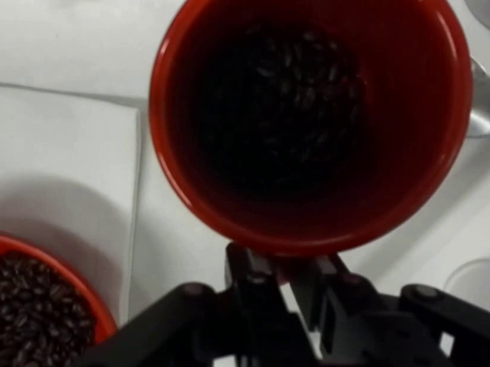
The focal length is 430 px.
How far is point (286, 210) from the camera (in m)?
0.169
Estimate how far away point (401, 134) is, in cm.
15.2
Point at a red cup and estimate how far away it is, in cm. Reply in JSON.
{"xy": [317, 222], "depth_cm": 15.2}
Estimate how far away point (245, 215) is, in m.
0.151
